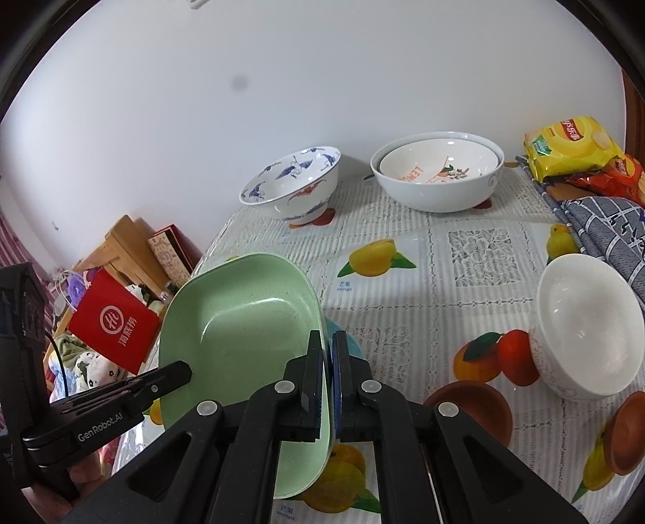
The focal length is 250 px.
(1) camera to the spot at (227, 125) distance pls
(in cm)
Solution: approximately 41.8 cm
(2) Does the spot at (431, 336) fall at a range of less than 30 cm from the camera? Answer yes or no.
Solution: yes
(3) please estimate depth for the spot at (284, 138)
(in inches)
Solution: approximately 16.8 in
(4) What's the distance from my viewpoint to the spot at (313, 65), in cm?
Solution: approximately 30.7 cm
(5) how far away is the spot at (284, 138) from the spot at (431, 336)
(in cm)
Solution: approximately 42.8 cm
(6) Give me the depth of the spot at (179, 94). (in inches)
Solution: approximately 14.2 in
